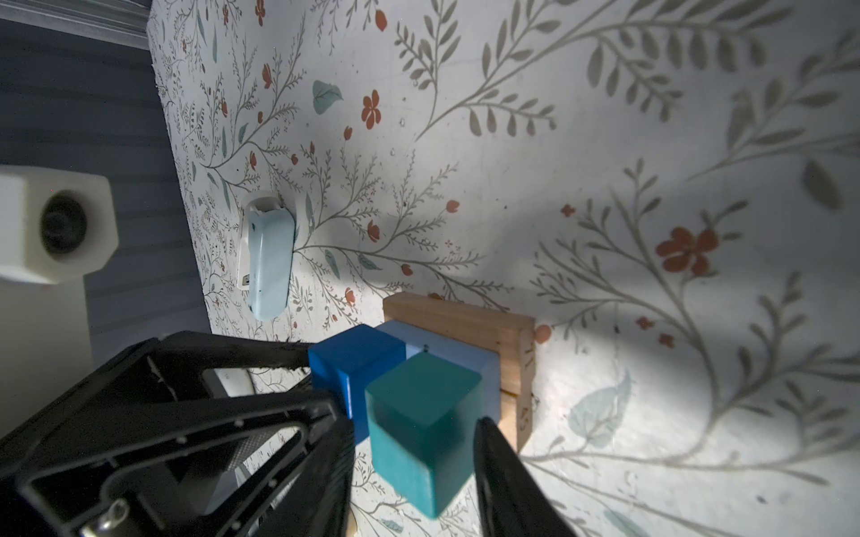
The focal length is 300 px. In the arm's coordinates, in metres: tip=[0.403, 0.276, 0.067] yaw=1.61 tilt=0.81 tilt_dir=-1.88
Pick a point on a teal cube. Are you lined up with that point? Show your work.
Teal cube: pixel (419, 419)
Going straight down, the gripper lands at: (411, 433)
Offset right in the image ≈ 0.006 m
Offset up in the image ≈ 0.010 m
Image right, in the arm's axes = (cos(yaw), sin(yaw)) = (cos(1.61), sin(1.61)) = (-0.039, 0.999)
Image up, in the arm's axes = (-sin(yaw), cos(yaw)) = (-0.999, -0.039)
Move = offset right × image right + offset up × image up = 0.006 × (-0.039, 0.999) + 0.010 × (-0.999, -0.039) = (-0.010, 0.006) m
Target = tip + move = (0.403, 0.276) + (-0.010, 0.006) = (0.393, 0.282) m
Distance to move = √((-0.010)² + 0.006²) = 0.012 m
Lined up (within 0.02 m)? 0.012 < 0.02, so yes
